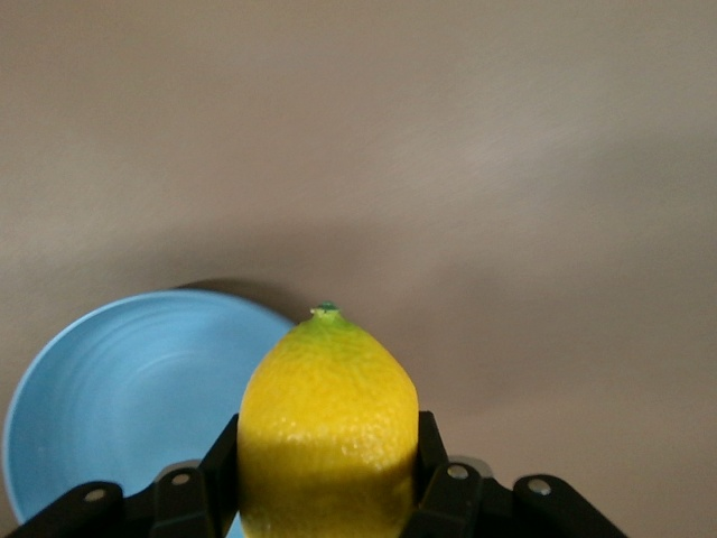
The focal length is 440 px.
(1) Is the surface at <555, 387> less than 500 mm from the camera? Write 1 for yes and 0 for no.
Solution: 1
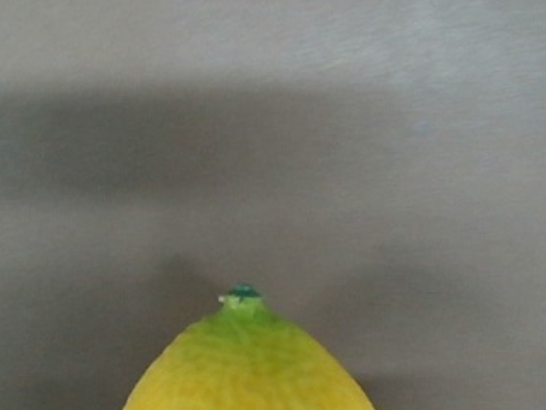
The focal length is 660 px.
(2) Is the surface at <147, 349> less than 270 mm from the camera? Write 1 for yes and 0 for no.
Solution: 1
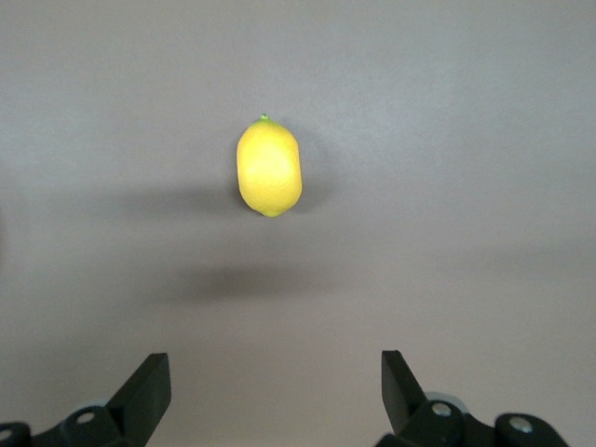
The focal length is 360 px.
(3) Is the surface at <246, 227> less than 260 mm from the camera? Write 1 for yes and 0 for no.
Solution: 0
